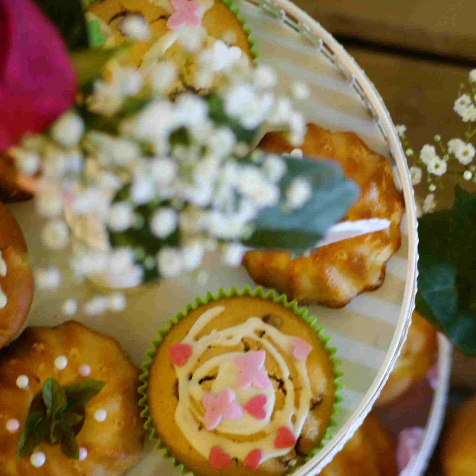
- lens-to-green cupcake liner at (x=205, y=302) distance: 33.5 centimetres.
- the white flower cluster at (x=159, y=169) depth from viewpoint: 20.9 centimetres.
- estimated depth of the white icing swirl at (x=228, y=378): 31.2 centimetres.
- deeper object, the surface at (x=342, y=93) vs the surface at (x=25, y=33): The surface at (x=342, y=93).
- direct distance the white icing swirl at (x=228, y=378)–the green cupcake liner at (x=205, y=302): 3.6 centimetres.
- the cupcake at (x=240, y=388) z distance from camera: 31.1 centimetres.
